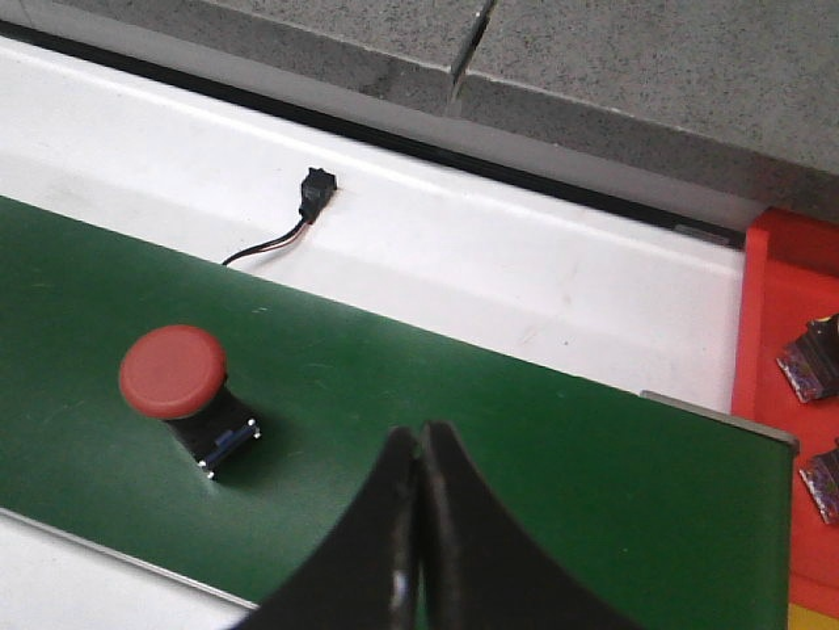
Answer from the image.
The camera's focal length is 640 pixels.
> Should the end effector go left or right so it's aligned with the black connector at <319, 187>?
My answer: left.
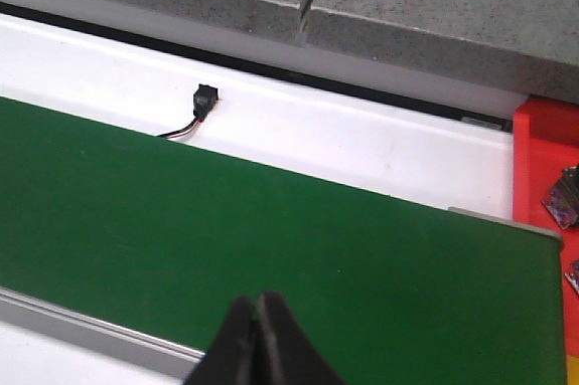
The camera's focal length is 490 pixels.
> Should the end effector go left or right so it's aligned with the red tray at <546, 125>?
My answer: right.
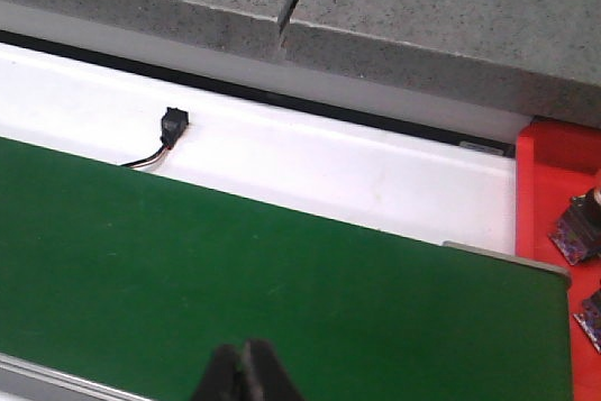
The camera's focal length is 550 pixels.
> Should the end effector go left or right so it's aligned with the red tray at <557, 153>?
My answer: right.
